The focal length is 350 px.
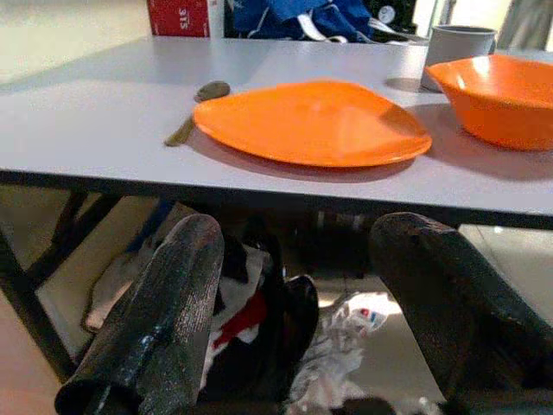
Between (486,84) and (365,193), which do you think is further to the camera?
(486,84)

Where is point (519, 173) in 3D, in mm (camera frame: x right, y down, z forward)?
(210, -25, 301)

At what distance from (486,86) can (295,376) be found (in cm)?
70.9

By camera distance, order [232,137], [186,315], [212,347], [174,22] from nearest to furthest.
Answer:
[186,315]
[232,137]
[212,347]
[174,22]

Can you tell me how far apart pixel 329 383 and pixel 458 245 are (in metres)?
0.851

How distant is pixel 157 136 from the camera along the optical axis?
0.346 m

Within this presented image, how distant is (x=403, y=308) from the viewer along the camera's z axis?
89 mm

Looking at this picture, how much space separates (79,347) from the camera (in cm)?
69.7

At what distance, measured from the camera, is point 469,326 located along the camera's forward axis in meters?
0.063

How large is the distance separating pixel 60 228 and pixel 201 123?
0.362 m

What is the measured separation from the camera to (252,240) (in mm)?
914

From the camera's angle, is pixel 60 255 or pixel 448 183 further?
pixel 60 255

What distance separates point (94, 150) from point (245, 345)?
0.550 m

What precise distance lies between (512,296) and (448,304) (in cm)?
1.1

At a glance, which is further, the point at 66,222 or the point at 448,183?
the point at 66,222

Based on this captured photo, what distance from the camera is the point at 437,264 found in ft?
0.235

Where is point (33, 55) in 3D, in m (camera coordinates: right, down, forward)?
(-0.378, -0.227, 0.546)

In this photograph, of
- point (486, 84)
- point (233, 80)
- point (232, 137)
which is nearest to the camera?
point (232, 137)

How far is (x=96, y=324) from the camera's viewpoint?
67.7 cm

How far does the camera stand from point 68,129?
358mm

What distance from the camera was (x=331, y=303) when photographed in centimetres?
101.7

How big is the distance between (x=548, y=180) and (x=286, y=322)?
25.16 inches

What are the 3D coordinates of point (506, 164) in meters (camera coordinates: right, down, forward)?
(0.207, -0.033, 0.314)
